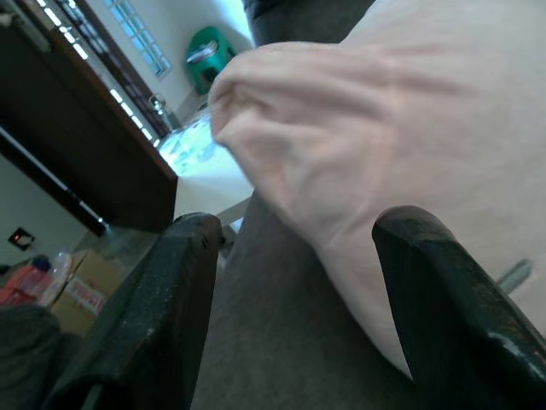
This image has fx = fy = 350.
greater camera distance (the spot at pixel column 300, row 126, the spot at pixel column 275, row 382) ... the spot at pixel column 275, row 382
the spot at pixel column 450, row 155 depth (from camera) ... 0.20 metres
viewer distance to the pillow at column 385, row 127 ... 0.20 metres
